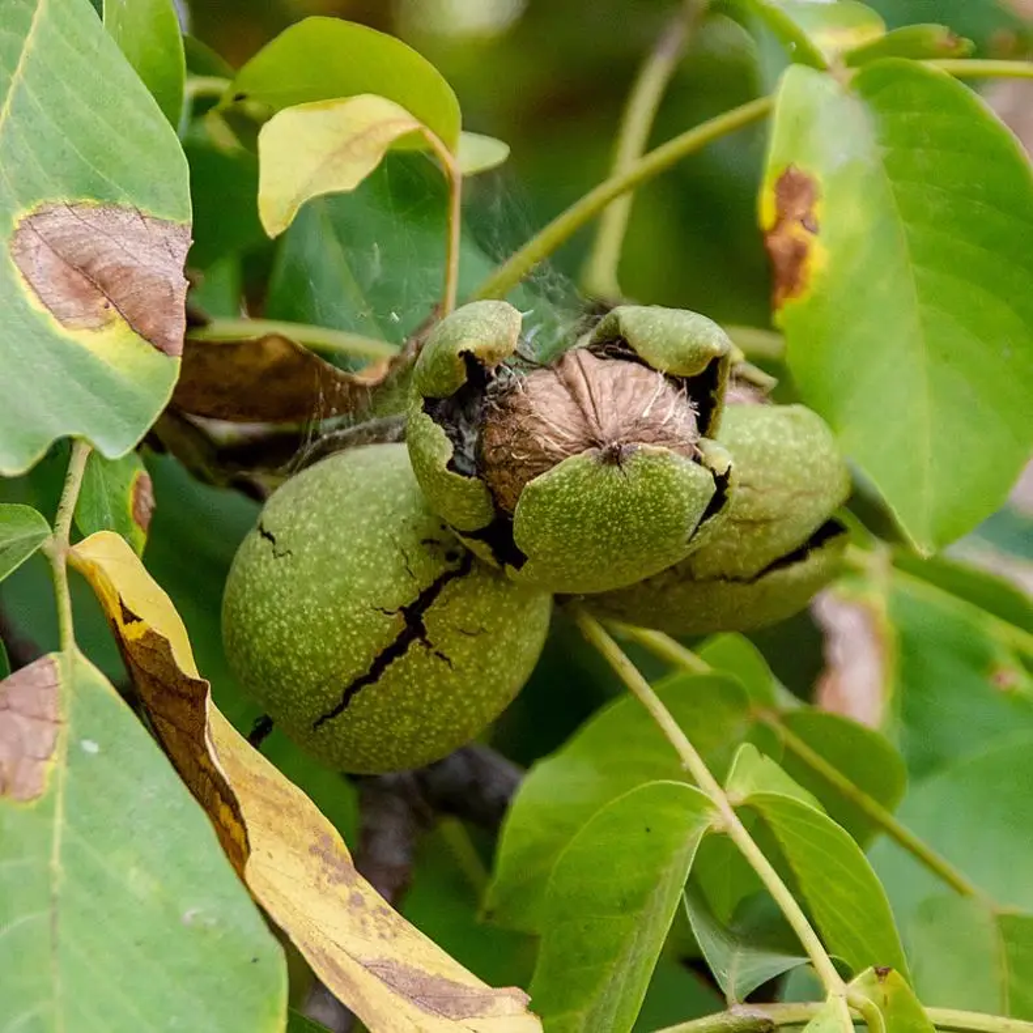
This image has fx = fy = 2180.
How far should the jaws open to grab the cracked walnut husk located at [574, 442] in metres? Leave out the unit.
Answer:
0.046
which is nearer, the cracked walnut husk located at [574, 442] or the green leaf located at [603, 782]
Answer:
cracked walnut husk
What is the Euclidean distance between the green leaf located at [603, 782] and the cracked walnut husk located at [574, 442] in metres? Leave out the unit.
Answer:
0.088
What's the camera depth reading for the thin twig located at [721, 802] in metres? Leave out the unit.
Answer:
0.325
